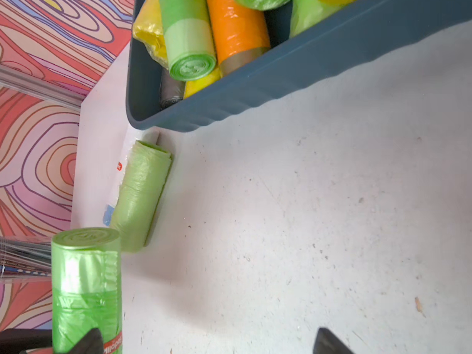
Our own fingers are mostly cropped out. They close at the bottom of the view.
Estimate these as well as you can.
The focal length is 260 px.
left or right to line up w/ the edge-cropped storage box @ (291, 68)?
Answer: Right.
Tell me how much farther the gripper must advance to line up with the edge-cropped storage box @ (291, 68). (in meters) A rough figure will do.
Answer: 0.11 metres.
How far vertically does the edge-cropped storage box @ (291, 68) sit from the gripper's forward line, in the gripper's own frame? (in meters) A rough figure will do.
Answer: Up 0.08 metres.
